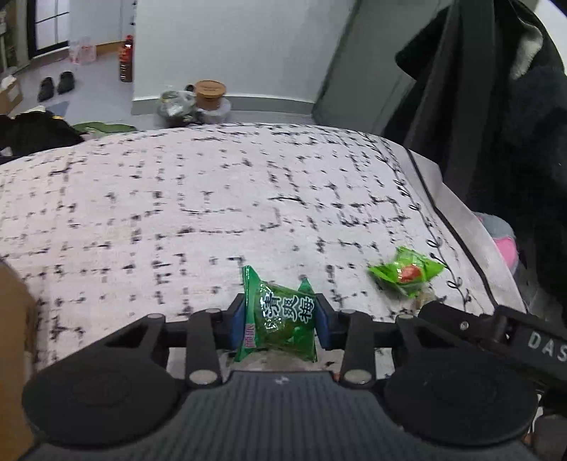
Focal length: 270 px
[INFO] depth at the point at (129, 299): 15.0cm
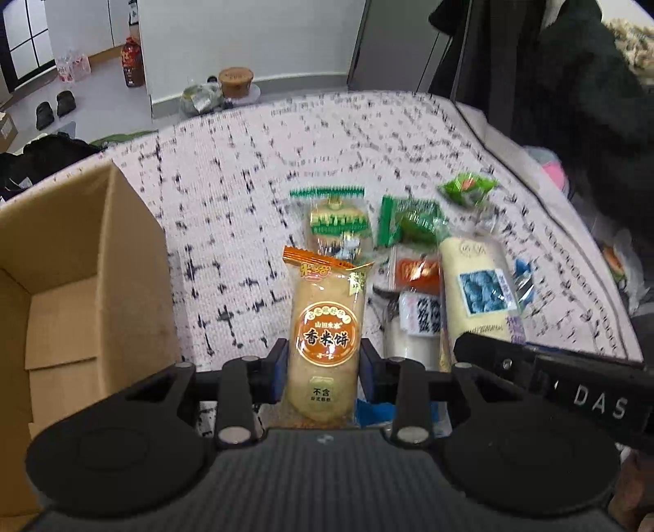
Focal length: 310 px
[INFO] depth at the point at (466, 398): 7.1cm
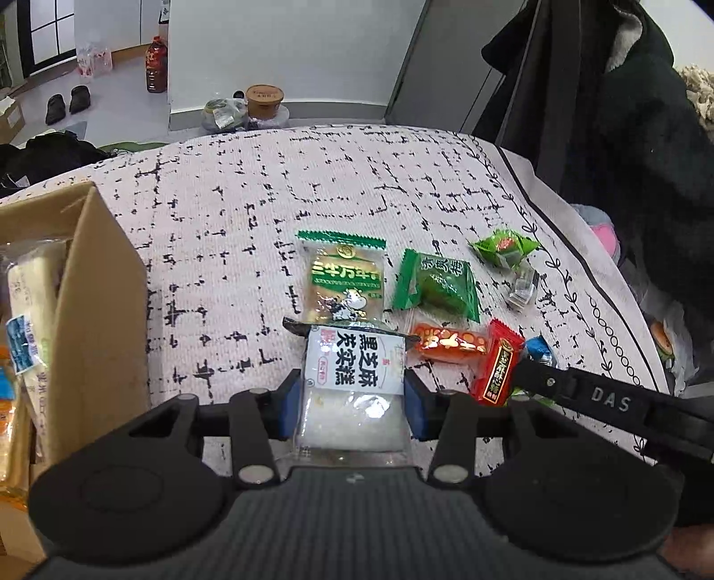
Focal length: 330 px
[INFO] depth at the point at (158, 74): 104.7cm
